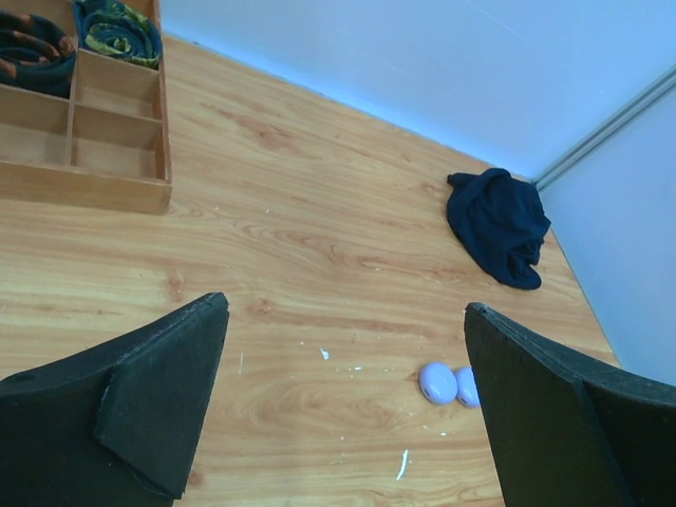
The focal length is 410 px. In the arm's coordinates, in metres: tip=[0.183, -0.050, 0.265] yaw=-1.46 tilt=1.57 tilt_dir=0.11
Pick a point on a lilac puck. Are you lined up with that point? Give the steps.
Lilac puck: at (437, 380)
Spot straight below the gripper: (181, 460)
Error right in the image ~ 0.259 m
Error up in the image ~ 0.117 m
Image right, in the arm's axes = (cos(yaw), sin(yaw)) = (cos(-1.46), sin(-1.46)) = (0.111, -0.994)
Image up, in the arm's axes = (-sin(yaw), cos(yaw)) = (0.994, 0.111)
Move = error right * image right + error up * image up = 0.259 * (0.111, -0.994) + 0.117 * (0.994, 0.111) = (0.145, -0.244) m
Goal = tip + move = (0.183, -0.050) + (0.145, -0.244) = (0.328, -0.294) m
Distance to move = sqrt(0.145**2 + (-0.244)**2) = 0.284 m
Lined up (within 0.02 m)? 0.284 >= 0.02, so no
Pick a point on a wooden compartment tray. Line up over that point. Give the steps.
Wooden compartment tray: at (92, 148)
Spot straight below the gripper: (181, 460)
Error right in the image ~ -0.169 m
Error up in the image ~ 0.277 m
Image right, in the arm's axes = (cos(yaw), sin(yaw)) = (cos(-1.46), sin(-1.46)) = (0.111, -0.994)
Image up, in the arm's axes = (-sin(yaw), cos(yaw)) = (0.994, 0.111)
Move = error right * image right + error up * image up = -0.169 * (0.111, -0.994) + 0.277 * (0.994, 0.111) = (0.257, 0.199) m
Goal = tip + move = (0.183, -0.050) + (0.257, 0.199) = (0.440, 0.149) m
Distance to move = sqrt(0.257**2 + 0.199**2) = 0.325 m
Already lined up (within 0.02 m)? 0.325 >= 0.02, so no
